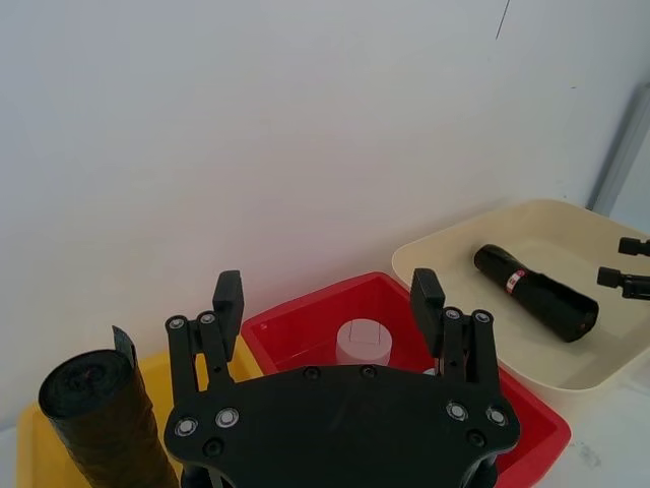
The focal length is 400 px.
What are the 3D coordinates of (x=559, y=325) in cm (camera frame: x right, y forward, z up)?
(28.8, 48.5, -9.9)

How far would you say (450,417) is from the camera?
101 millimetres

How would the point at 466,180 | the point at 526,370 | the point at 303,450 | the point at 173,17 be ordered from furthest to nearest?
the point at 466,180
the point at 526,370
the point at 173,17
the point at 303,450

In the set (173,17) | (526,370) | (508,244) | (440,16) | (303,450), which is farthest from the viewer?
(508,244)

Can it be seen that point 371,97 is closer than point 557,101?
Yes

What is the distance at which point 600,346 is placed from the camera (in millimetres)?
502

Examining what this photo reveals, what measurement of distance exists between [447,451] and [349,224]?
0.41 m

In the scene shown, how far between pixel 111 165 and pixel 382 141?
11.09 inches

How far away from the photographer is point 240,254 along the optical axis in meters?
0.43

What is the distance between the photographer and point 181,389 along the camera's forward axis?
0.418 ft

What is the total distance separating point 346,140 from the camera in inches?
17.02

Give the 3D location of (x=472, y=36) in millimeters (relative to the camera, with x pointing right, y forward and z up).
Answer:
(169, 449, 237)

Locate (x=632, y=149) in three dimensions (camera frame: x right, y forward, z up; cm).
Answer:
(58.6, 75.2, 18.1)

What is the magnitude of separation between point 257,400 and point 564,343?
519mm

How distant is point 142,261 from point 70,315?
0.259 feet

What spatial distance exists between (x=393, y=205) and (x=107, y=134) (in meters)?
0.34

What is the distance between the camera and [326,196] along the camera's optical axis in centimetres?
45.5

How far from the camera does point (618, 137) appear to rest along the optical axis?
0.76m

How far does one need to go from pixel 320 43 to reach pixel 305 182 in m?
0.14

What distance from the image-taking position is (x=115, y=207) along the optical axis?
0.34m

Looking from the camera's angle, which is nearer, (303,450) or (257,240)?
(303,450)

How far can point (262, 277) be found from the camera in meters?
0.46

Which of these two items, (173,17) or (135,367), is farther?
(173,17)
